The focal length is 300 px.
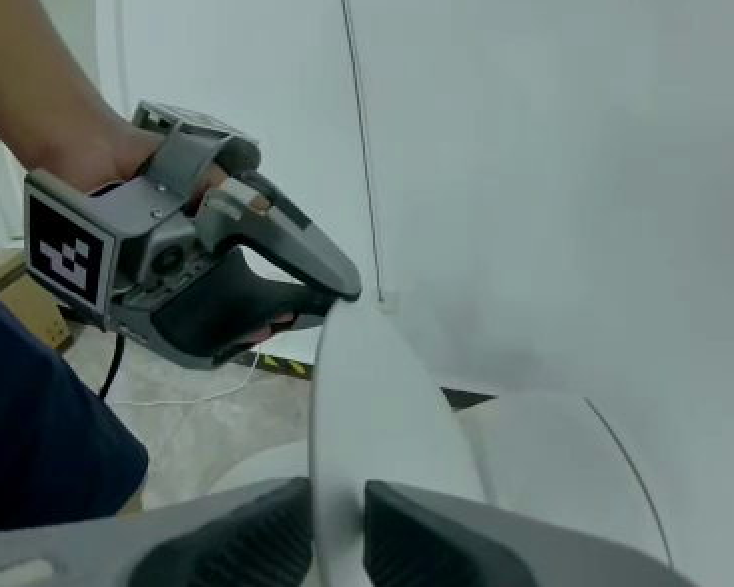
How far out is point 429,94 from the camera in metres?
0.674

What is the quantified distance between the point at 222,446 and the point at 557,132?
133.2 cm

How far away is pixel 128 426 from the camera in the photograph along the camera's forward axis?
84.8 cm

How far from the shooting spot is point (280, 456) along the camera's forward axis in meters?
0.434

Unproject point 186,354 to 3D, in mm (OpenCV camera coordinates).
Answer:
(-99, 32, 146)

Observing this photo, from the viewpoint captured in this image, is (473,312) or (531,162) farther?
(473,312)

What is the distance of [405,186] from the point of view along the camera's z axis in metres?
0.789

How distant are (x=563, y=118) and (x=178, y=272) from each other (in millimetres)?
875

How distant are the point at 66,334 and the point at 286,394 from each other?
1253 millimetres

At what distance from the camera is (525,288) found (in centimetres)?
86.5

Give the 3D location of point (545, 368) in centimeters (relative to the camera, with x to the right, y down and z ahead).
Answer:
(61.1, 24.1, 93.6)

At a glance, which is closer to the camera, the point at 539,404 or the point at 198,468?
the point at 539,404

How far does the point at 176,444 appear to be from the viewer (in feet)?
2.732

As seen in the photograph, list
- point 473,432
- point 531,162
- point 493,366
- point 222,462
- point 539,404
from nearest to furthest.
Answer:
point 539,404 → point 473,432 → point 531,162 → point 222,462 → point 493,366

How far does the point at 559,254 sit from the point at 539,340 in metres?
0.299

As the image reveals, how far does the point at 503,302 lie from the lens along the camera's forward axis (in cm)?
89.8

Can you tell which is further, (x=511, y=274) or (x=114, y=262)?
(x=511, y=274)

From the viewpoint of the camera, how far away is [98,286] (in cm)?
10.6

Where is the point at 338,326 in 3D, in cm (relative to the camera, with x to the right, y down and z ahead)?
(-1.5, 1.7, 15.9)

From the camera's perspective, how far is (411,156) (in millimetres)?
751

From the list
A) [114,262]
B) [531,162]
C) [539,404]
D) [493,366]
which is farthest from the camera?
[493,366]

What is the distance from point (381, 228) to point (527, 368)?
704 millimetres

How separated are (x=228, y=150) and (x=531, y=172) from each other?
2.543 ft
